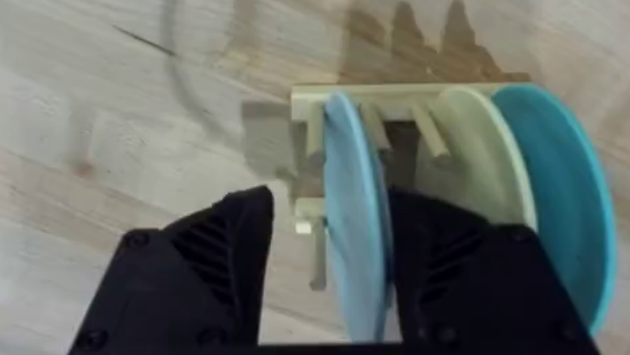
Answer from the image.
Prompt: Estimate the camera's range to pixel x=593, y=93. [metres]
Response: 0.254 metres

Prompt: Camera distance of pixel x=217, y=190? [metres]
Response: 0.284 metres

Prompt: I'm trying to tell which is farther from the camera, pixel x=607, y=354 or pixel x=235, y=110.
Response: Pixel x=607, y=354

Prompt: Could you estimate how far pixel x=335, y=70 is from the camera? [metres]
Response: 0.251 metres

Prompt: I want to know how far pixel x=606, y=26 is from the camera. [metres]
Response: 0.238 metres

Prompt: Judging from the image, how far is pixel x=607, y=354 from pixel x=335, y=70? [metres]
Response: 0.275 metres

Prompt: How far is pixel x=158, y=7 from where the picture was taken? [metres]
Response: 0.238 metres

